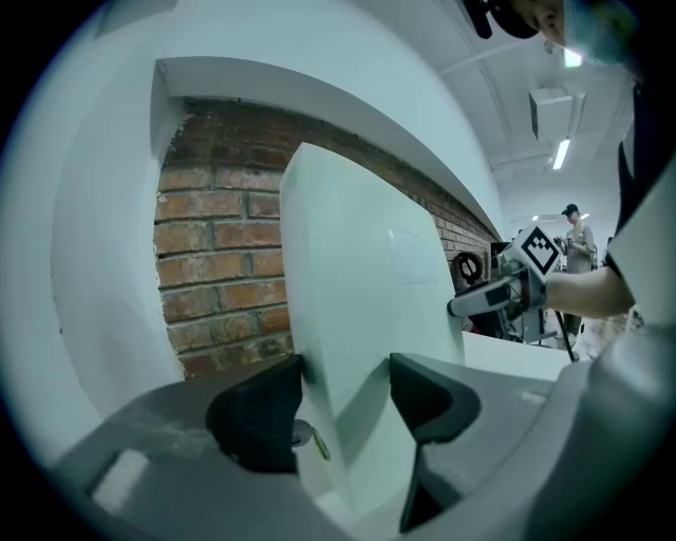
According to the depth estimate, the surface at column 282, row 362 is 7.1 cm from the camera.
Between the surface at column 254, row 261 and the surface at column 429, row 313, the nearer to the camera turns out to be the surface at column 429, row 313.
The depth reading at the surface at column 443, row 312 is 14.1 cm.
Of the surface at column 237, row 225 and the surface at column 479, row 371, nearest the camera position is the surface at column 479, row 371.
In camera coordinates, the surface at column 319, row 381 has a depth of 7.5 cm.
